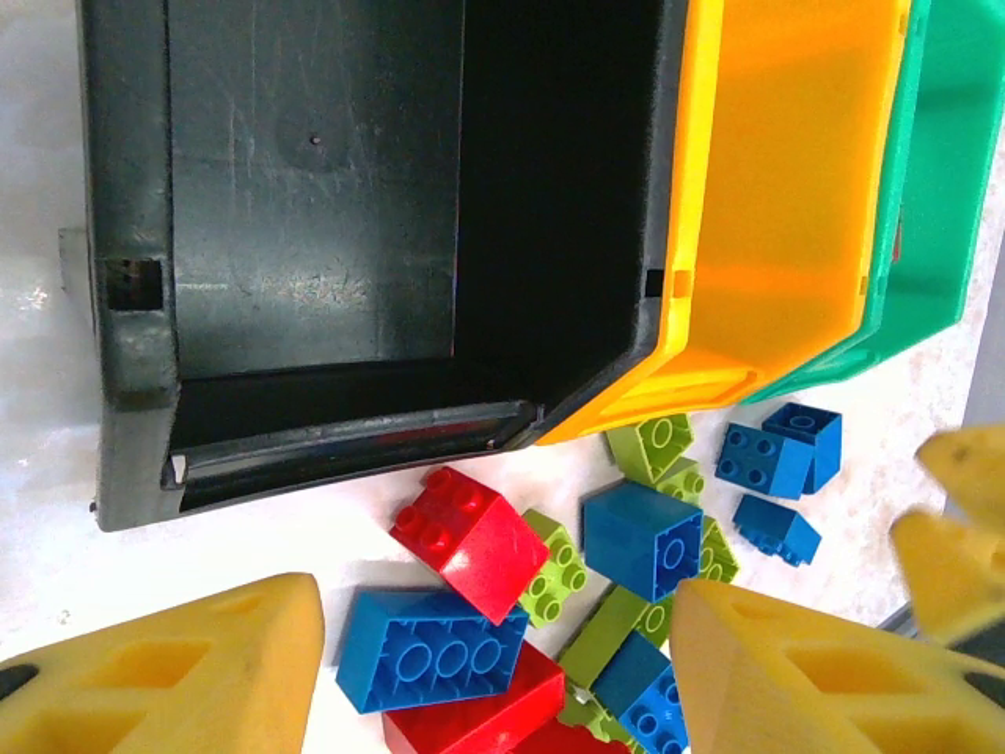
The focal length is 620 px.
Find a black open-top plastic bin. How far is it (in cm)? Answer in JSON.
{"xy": [371, 247], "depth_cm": 18.6}
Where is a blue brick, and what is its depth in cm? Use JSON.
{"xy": [420, 647], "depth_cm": 20.7}
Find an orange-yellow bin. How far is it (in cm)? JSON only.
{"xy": [773, 200], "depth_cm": 24.3}
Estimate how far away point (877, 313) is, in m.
0.232
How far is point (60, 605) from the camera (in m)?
0.155
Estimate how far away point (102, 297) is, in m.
0.081
